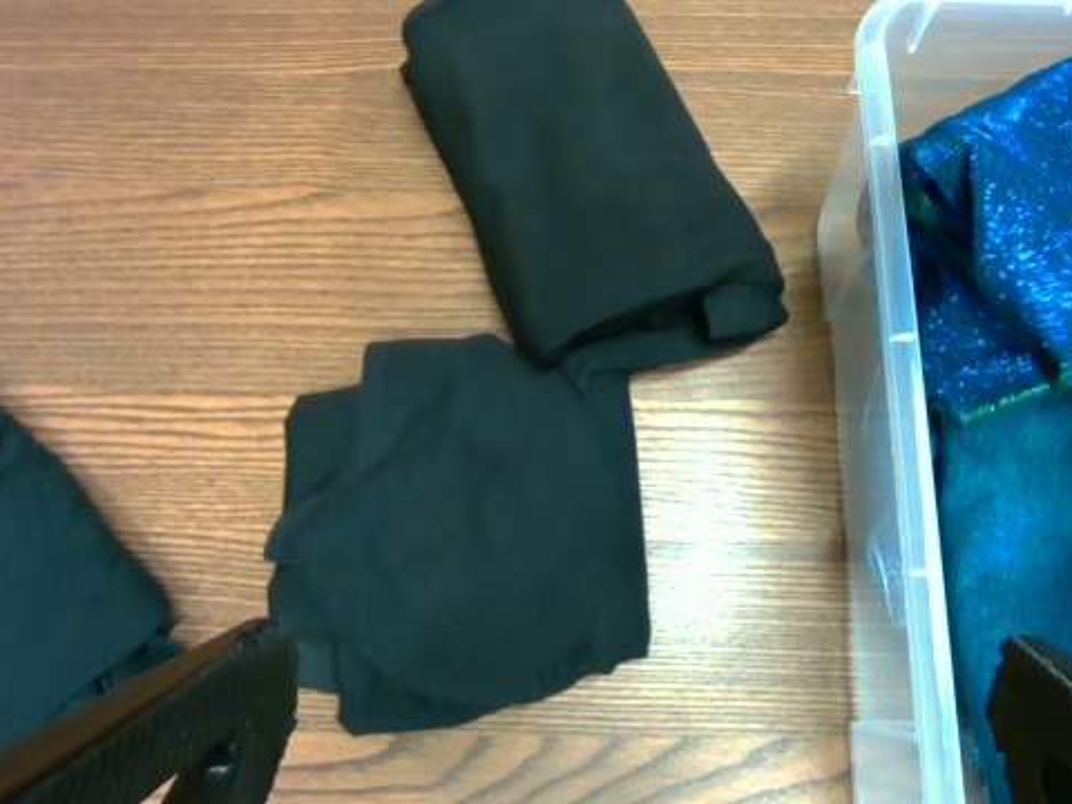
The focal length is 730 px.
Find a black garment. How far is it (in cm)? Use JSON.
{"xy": [630, 266], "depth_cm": 33.5}
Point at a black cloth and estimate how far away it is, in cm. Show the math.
Location: (456, 543)
Opposite edges: (440, 343), (468, 717)
Size in the image = √((468 - 440)² + (717 - 343)²) = 375 px
Physical size ≈ 17.1 cm
Distance = focal length × physical size / size in the image = 730 × 17.1 / 375 = 33.3 cm
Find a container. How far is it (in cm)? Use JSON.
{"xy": [948, 52], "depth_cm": 30.9}
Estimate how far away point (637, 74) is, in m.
0.37
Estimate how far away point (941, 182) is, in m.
0.26
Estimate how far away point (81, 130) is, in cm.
41.4
